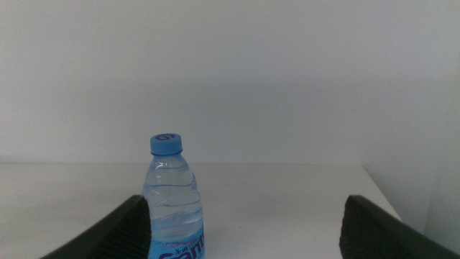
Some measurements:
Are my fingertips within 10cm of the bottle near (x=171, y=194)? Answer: no
